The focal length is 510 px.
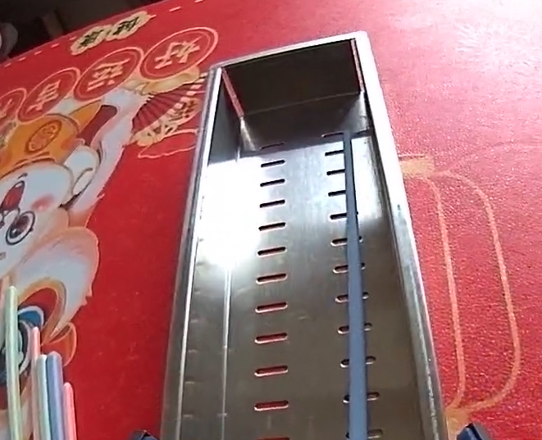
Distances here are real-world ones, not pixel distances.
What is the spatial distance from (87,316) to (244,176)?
11.8 centimetres

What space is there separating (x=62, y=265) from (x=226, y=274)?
0.116m

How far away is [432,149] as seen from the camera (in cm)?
26.8

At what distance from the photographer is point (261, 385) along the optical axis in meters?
0.205

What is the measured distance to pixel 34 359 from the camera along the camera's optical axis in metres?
0.247

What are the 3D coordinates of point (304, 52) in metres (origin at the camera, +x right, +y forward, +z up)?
(0.019, 0.296, 0.102)

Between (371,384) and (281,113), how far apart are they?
18.9 centimetres

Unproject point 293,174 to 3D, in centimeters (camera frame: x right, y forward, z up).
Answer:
(1.2, 28.1, 2.5)

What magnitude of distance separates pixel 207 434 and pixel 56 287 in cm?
15.0

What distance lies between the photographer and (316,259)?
0.785 feet

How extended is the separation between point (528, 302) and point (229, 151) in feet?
0.586

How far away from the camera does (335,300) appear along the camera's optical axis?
0.222 meters

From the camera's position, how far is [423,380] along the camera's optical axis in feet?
0.484

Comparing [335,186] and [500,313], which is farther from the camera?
[335,186]

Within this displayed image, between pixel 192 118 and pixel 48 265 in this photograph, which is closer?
pixel 48 265

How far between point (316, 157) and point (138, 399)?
0.526 ft

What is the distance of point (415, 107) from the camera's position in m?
0.293

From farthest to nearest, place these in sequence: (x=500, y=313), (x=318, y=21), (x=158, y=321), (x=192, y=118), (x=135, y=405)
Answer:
(x=318, y=21) → (x=192, y=118) → (x=158, y=321) → (x=135, y=405) → (x=500, y=313)

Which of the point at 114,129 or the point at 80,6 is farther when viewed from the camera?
the point at 80,6

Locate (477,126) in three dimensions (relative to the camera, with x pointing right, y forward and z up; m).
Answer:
(0.116, 0.271, 0.057)

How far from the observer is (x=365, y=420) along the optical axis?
18.3cm

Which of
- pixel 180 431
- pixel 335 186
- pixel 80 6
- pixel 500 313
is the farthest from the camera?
pixel 80 6

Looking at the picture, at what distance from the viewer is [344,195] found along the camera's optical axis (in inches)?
10.29
